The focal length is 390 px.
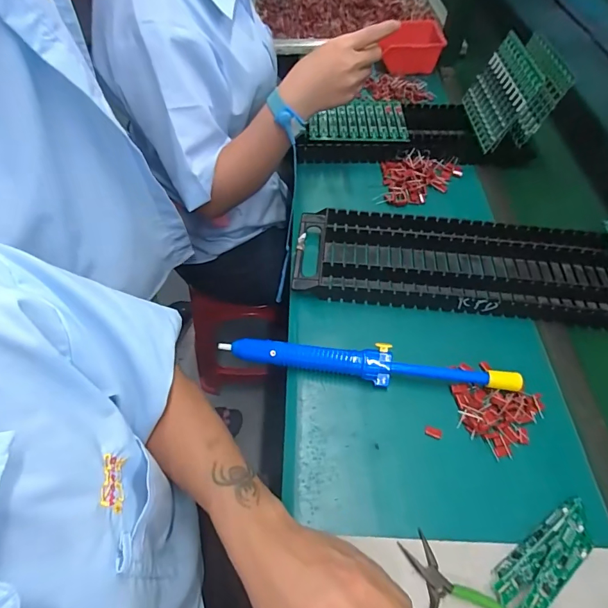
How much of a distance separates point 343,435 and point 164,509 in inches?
7.02

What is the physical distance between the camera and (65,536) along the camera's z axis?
8.72 inches

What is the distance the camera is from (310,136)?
0.650 metres

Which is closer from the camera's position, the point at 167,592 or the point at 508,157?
the point at 167,592

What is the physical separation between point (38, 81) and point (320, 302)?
1.129ft

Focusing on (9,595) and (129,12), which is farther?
(129,12)

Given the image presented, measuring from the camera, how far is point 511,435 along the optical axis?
15.72 inches

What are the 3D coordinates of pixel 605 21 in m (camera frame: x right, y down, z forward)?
(0.821, -0.770, 1.072)

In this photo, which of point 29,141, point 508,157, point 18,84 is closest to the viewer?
point 18,84

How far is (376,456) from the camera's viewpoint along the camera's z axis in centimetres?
39.1

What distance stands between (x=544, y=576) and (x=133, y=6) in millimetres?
671

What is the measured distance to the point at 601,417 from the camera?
44.9 cm

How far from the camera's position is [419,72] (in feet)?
2.671

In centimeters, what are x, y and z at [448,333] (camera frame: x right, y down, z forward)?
(17.9, 3.6, 48.6)

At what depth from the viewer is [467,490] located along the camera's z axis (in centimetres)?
37.2

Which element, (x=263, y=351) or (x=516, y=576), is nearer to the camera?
(x=516, y=576)

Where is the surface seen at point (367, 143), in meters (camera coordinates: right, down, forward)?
(0.105, -0.264, 0.646)

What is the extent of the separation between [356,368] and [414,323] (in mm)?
119

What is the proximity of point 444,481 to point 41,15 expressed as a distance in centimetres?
51.4

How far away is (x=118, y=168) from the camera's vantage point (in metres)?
0.397

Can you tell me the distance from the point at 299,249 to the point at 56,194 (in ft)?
0.899

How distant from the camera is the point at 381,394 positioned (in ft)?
1.404

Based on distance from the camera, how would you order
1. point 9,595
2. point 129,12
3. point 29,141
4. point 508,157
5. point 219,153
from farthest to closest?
1. point 508,157
2. point 219,153
3. point 129,12
4. point 29,141
5. point 9,595
